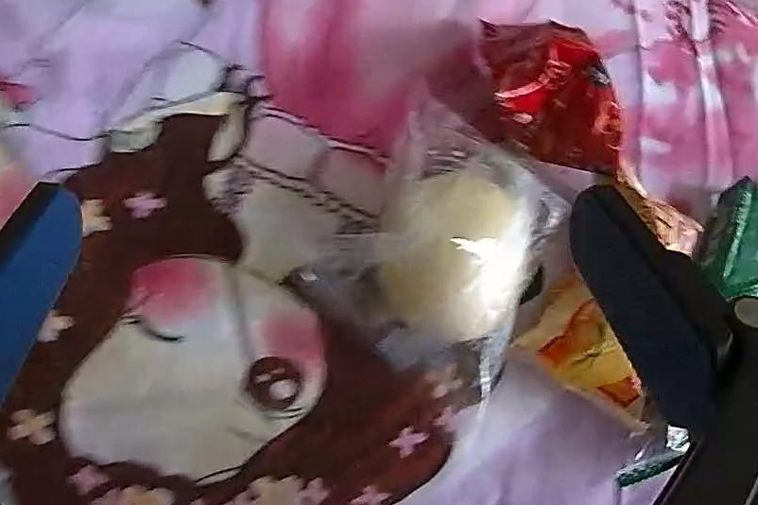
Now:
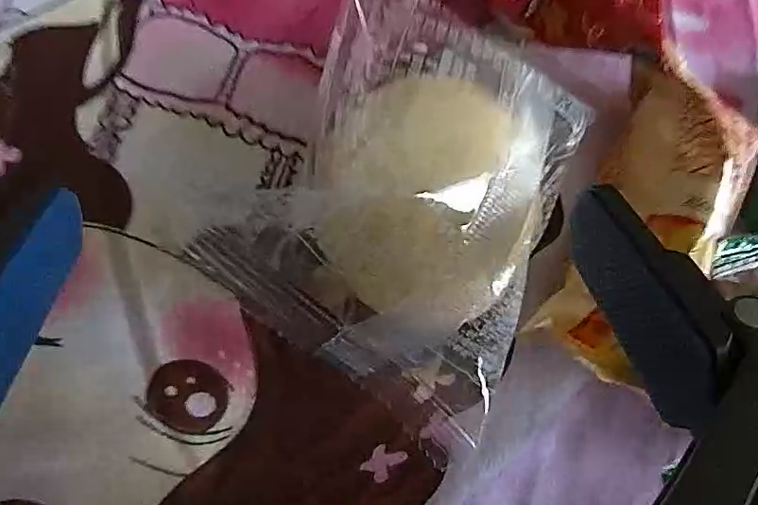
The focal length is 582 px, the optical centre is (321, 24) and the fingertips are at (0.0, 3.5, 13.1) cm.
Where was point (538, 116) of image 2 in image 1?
[530, 203]
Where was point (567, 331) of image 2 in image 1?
[541, 352]
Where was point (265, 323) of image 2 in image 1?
[335, 333]
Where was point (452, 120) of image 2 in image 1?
[473, 198]
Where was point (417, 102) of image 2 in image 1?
[450, 186]
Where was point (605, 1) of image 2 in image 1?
[584, 132]
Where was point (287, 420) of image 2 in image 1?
[345, 404]
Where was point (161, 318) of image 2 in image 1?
[259, 325]
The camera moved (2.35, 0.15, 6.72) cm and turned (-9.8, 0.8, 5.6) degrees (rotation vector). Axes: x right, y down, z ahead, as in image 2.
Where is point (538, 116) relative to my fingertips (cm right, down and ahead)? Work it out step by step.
In image 1: (530, 203)
Lens distortion: too large to triangulate
Depth ≈ 11.6 cm
Right of the camera ≈ 4.6 cm
Down from the camera ≈ 2.0 cm
From the fingertips = (right, down, depth) - fingertips = (4.6, 2.0, 11.6) - (0.0, 3.5, 13.1) = (4.6, -1.5, -1.5) cm
Would closing now pinch that exact spot? no
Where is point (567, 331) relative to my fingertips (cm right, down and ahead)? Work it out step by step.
In image 1: (541, 352)
Lens distortion: too large to triangulate
Depth ≈ 11.3 cm
Right of the camera ≈ 5.7 cm
Down from the camera ≈ 7.1 cm
From the fingertips = (right, down, depth) - fingertips = (5.7, 7.1, 11.3) - (0.0, 3.5, 13.1) = (5.7, 3.6, -1.8) cm
Would closing now pinch that exact spot? no
